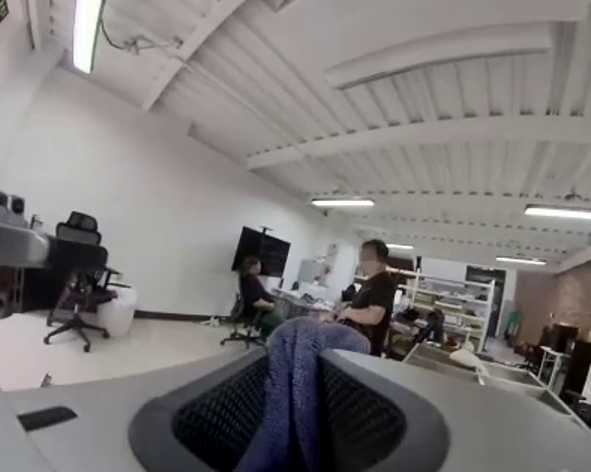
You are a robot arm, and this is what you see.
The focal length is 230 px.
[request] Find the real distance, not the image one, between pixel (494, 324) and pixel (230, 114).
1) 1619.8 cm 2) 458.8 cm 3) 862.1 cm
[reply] 3
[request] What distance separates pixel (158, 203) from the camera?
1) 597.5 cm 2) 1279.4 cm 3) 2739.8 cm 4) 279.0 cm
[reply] 4
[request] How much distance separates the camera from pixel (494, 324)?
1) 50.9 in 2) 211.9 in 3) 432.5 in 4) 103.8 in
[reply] 2
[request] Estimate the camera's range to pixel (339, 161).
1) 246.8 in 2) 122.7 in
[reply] 2
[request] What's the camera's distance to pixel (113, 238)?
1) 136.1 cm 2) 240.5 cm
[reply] 2
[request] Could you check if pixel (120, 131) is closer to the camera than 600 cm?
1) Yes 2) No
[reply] 1
